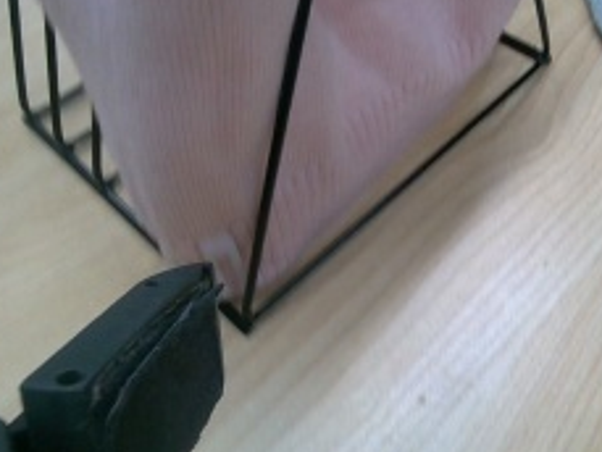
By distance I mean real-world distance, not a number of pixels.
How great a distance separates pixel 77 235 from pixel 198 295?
0.170 metres

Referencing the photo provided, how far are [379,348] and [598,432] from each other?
76 millimetres

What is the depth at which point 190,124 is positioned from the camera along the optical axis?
0.146 m

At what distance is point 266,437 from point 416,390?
2.01 inches

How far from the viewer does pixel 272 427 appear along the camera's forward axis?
0.612 feet

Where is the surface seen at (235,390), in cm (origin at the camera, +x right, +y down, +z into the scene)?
(-2.2, 5.6, 19.6)

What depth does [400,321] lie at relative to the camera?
0.656ft

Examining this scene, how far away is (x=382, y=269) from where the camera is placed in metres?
0.213

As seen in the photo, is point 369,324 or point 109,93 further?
point 369,324

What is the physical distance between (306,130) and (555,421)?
122 mm

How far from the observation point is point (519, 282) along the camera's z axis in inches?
7.89

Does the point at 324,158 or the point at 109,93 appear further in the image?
the point at 324,158

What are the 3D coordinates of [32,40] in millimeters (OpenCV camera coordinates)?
(-137, -95, 326)

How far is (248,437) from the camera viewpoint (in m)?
0.186

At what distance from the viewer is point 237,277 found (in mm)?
196

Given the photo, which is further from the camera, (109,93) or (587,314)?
(587,314)

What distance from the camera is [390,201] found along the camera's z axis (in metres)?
0.230
